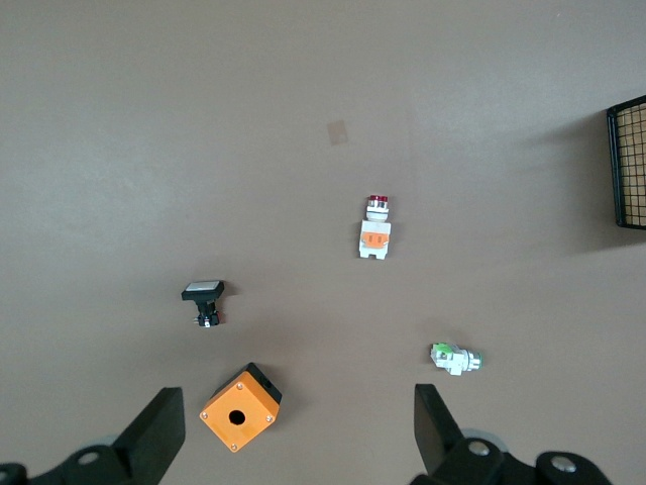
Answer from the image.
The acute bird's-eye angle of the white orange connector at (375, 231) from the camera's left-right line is 82°.
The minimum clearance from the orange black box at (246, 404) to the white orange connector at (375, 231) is 21cm.
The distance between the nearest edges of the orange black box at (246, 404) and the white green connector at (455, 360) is 21cm.
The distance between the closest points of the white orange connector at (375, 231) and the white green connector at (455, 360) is 14cm.
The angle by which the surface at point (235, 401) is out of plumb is 85°.
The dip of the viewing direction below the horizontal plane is 82°.
